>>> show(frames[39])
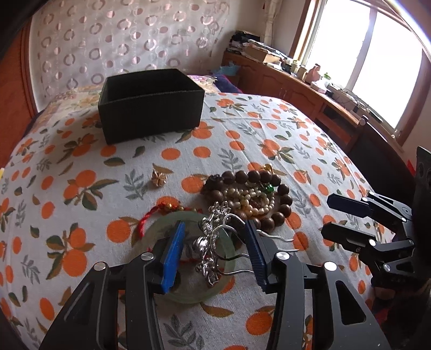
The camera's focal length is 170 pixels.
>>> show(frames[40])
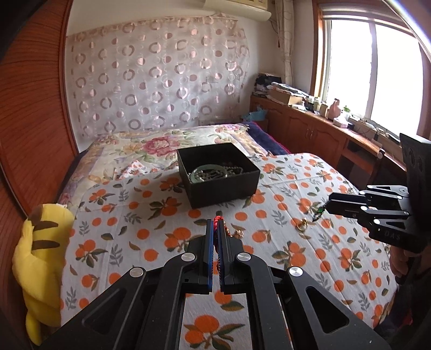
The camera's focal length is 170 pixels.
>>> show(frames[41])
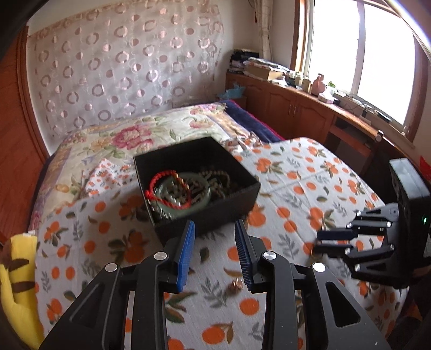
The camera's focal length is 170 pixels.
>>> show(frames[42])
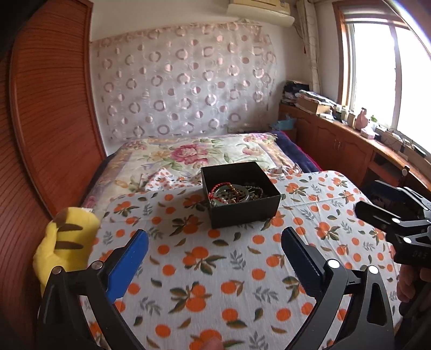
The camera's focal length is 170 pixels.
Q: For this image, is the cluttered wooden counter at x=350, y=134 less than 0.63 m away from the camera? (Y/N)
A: N
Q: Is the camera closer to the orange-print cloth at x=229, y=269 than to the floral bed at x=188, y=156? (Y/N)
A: Y
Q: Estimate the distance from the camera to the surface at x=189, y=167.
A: Roughly 1.022 m.
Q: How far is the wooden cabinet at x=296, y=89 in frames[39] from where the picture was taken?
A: I'd estimate 1.121 m.
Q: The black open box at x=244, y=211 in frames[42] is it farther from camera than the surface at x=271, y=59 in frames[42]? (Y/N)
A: N
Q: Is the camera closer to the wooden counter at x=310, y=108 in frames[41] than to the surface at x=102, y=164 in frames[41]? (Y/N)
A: N
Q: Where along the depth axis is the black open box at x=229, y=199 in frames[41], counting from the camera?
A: The black open box at x=229, y=199 in frames[41] sits about 0.169 m away.
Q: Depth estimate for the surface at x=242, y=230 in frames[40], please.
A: The camera is 0.251 m from the surface at x=242, y=230 in frames[40].
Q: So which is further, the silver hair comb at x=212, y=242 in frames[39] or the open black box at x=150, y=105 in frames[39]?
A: That's the open black box.
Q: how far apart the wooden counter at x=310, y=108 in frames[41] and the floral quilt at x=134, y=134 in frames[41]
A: Looks like 1.345 m.
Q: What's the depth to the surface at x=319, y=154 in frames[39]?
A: The depth is 0.255 m.
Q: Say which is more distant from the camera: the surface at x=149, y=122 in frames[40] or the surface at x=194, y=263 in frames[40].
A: That would be the surface at x=149, y=122 in frames[40].
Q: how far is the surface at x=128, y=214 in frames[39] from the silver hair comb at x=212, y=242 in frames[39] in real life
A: I get 0.076 m.
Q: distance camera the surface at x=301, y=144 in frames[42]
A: That's 1.757 m.
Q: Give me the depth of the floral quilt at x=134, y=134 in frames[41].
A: It's about 0.918 m away.
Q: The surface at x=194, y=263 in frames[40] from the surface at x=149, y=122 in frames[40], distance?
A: 2.131 m
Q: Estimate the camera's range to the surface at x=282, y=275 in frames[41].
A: The surface at x=282, y=275 in frames[41] sits about 0.060 m away.
